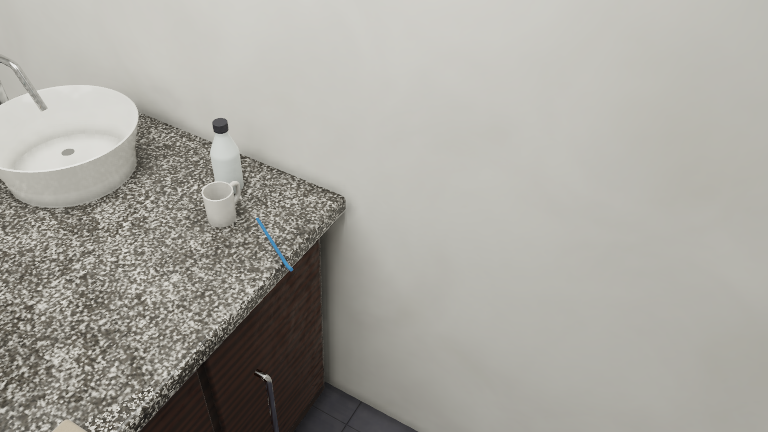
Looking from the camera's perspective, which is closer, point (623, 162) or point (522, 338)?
point (623, 162)

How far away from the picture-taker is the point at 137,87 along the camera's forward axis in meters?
1.625

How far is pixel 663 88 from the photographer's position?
940mm

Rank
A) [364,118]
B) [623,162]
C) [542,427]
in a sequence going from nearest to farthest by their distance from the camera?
[623,162] → [364,118] → [542,427]

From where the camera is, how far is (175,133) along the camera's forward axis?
1.623 meters

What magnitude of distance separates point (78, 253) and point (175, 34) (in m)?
0.556

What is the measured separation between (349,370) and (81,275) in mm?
965

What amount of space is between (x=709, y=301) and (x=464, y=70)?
634 millimetres

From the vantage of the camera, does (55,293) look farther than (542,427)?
No

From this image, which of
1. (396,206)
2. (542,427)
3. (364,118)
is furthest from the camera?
(542,427)

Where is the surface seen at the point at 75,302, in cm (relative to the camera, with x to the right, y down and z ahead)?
(-61.3, 17.2, 118.8)

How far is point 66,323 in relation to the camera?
115.0cm

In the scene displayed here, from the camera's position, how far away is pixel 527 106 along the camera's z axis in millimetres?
1076

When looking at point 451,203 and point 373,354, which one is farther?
point 373,354

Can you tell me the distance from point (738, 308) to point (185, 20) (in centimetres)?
130.6

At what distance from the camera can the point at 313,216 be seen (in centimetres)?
140.7

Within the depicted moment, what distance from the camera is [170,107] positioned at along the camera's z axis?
160.5 centimetres

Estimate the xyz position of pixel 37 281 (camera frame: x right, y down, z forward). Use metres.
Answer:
(-0.709, 0.134, 1.222)

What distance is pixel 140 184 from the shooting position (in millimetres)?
1460

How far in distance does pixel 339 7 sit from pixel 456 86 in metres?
0.274

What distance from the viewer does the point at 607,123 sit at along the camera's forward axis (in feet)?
3.347

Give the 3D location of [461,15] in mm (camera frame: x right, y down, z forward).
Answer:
(134, -348, 1037)

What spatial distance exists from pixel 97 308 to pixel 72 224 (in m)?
0.271
